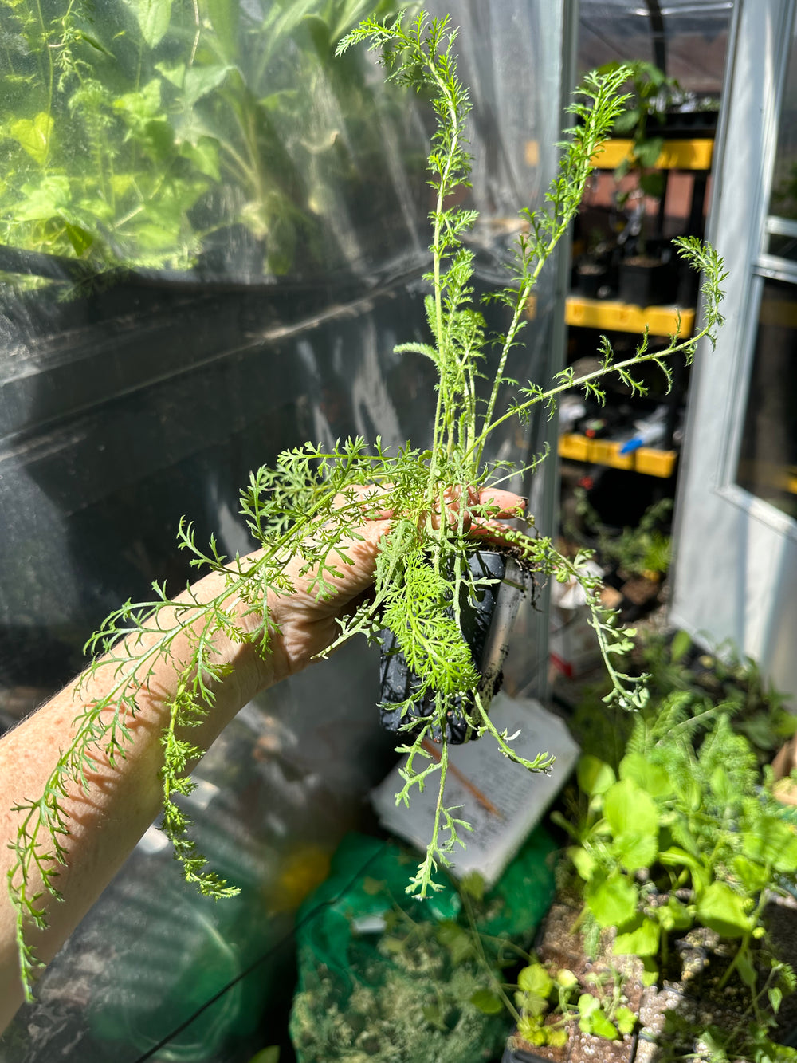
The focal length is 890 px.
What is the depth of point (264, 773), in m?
0.569
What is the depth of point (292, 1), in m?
0.441
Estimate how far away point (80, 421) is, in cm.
41.7
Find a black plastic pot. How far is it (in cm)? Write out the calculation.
Location: (480, 640)
Opposite edges: (403, 734), (518, 564)
Size in the image = √((518 - 403)² + (734 - 564)²) = 205 px
True size ≈ 9.7 cm
Distance = focal length × true size / size in the image = 890 × 9.7 / 205 = 42.1 cm
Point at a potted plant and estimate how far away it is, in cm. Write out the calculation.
Location: (395, 482)
Opposite edges: (24, 980), (618, 72)
Size in the image = √((618 - 24)² + (980 - 72)²) = 1085 px
True size ≈ 46.9 cm
Distance = focal length × true size / size in the image = 890 × 46.9 / 1085 = 38.5 cm
